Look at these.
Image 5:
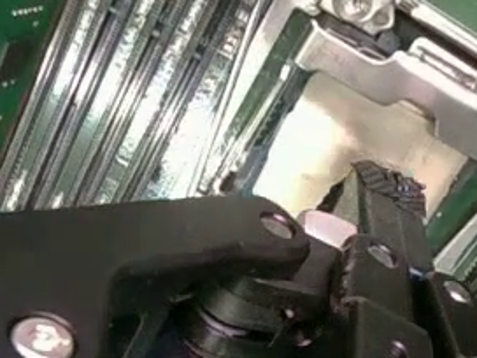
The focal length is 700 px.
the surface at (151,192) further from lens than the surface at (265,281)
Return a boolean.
True
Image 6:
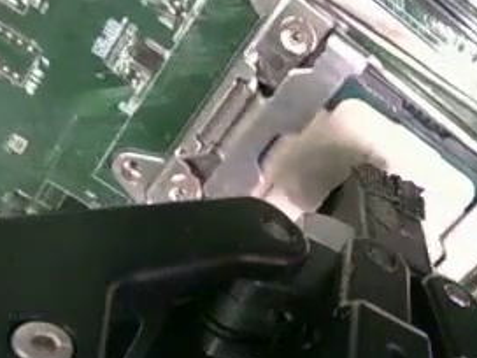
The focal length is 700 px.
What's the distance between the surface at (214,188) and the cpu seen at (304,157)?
0.023 metres.
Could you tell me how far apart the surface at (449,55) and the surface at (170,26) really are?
0.061 metres.
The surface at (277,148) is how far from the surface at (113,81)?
0.040 metres.
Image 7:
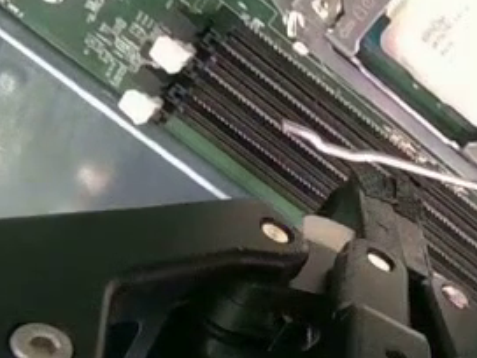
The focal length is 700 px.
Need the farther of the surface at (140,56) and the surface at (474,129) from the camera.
The surface at (140,56).
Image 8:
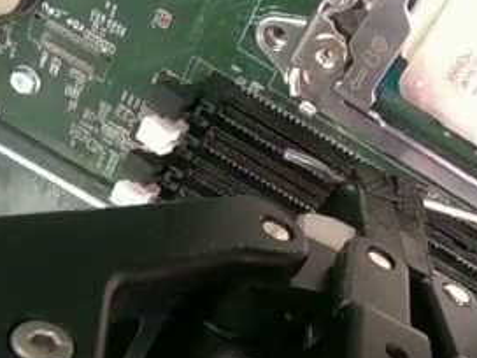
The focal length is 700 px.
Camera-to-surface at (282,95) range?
0.170 metres.
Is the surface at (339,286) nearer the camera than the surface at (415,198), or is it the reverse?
The surface at (339,286).
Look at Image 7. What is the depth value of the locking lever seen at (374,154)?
0.204 metres.
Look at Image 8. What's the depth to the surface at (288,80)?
0.163 metres.
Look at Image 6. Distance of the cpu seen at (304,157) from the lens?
0.159 metres.
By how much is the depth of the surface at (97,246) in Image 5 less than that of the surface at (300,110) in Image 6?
0.066 metres.
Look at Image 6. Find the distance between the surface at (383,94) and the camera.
0.151 metres.
